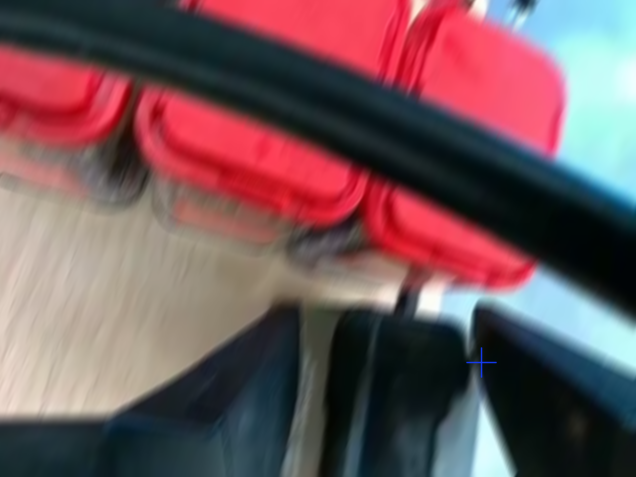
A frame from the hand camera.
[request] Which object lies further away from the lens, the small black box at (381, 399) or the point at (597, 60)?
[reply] the point at (597, 60)
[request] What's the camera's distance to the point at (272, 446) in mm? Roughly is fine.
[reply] approximately 81 mm
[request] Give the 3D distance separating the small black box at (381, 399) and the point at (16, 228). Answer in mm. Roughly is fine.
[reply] approximately 127 mm
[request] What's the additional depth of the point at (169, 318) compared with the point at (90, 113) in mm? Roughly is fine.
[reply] approximately 75 mm
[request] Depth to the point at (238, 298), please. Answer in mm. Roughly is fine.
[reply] approximately 167 mm
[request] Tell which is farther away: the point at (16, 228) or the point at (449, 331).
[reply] the point at (16, 228)
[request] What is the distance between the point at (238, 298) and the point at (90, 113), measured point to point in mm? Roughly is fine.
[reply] approximately 94 mm
